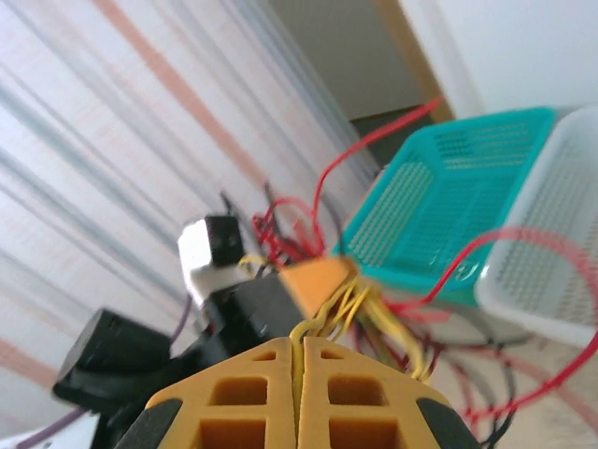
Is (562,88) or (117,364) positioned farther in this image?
(562,88)

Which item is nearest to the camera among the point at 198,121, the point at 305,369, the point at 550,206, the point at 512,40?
the point at 305,369

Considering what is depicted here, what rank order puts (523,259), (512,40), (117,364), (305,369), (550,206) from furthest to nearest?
(512,40), (550,206), (523,259), (117,364), (305,369)

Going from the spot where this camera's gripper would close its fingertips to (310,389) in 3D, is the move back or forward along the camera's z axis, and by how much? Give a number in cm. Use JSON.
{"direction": "back", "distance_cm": 2.7}

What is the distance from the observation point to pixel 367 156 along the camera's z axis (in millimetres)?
957

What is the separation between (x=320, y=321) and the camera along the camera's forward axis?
0.215m

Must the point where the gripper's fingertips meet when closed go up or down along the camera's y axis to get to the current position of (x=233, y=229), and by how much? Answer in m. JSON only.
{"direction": "up", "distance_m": 0.028}

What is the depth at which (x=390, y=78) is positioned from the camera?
2.653 m

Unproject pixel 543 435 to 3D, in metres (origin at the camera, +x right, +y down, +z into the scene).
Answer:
(0.256, 0.221, 0.379)

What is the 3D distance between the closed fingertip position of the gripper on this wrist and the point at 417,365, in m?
0.122

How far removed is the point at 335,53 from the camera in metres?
2.789

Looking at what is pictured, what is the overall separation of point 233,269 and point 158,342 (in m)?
0.081

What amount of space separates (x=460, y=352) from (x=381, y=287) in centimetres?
18.8

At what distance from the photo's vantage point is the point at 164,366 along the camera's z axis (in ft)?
0.902

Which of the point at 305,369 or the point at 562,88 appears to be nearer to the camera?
the point at 305,369

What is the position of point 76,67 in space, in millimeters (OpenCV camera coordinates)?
(-366, -256, 604)

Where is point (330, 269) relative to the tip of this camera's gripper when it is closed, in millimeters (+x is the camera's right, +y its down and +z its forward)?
(20, -4, 136)

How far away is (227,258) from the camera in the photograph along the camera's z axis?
278 mm

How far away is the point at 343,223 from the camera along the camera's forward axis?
0.961 metres

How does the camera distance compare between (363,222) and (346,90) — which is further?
(346,90)

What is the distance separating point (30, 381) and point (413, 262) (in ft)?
2.202

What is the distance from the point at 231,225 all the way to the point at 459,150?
572mm

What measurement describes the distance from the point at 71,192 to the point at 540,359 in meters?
0.721

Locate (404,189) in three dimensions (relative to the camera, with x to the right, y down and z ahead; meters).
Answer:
(0.211, -0.064, 0.722)

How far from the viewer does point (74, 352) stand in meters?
0.270

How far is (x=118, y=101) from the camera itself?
644 mm

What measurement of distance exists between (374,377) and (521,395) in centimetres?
45.1
